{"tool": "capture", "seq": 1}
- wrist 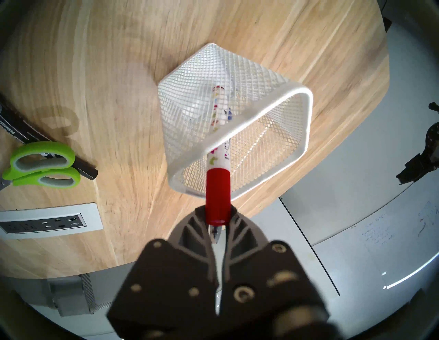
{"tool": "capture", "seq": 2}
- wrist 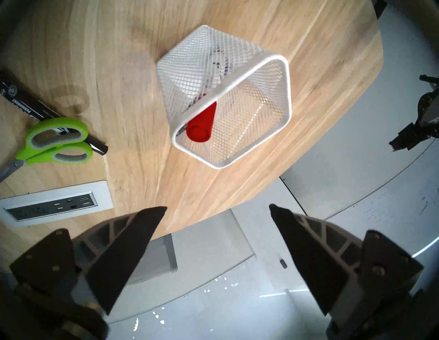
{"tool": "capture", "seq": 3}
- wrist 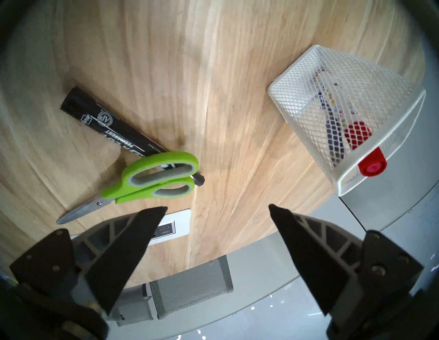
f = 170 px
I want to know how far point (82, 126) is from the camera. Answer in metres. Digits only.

0.12

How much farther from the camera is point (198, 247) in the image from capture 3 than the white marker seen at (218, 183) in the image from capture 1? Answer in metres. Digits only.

0.39

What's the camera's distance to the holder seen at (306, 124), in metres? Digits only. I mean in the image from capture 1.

0.12

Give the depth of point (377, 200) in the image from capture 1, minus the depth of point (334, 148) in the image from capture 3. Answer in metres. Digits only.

1.27

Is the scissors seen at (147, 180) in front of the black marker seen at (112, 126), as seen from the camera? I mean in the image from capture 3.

No

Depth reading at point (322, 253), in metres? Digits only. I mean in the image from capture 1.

1.83

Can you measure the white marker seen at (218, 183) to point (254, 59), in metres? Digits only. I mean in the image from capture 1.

0.15

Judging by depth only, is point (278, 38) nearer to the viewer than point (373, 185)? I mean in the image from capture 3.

Yes

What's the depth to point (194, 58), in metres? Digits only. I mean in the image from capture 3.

0.12

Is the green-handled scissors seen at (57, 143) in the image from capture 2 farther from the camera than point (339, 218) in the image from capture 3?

No

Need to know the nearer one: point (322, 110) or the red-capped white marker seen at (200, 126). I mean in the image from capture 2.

red-capped white marker seen at (200, 126)

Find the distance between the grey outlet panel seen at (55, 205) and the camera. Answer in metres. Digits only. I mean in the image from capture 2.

0.26

